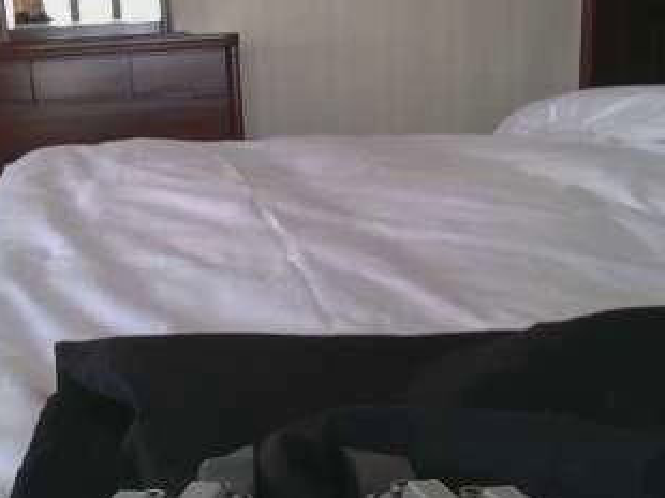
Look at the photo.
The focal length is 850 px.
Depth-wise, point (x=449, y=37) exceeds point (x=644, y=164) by 270 cm.
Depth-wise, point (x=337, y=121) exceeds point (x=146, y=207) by 278 cm.
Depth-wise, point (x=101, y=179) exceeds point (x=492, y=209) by 35 cm.
